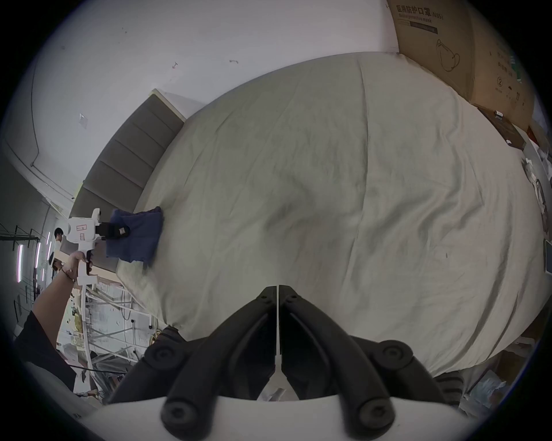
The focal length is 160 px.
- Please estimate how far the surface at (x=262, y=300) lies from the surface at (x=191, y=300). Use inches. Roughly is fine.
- Best guess: 10 inches.
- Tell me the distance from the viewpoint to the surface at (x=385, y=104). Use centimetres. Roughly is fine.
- It's roughly 25 centimetres from the lens.
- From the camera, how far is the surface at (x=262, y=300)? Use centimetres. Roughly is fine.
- The surface at (x=262, y=300) sits about 9 centimetres away.
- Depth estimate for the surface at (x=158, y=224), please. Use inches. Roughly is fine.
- The surface at (x=158, y=224) sits about 16 inches away.
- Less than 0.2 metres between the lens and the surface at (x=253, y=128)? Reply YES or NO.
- NO
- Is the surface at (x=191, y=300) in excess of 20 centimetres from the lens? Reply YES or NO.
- YES
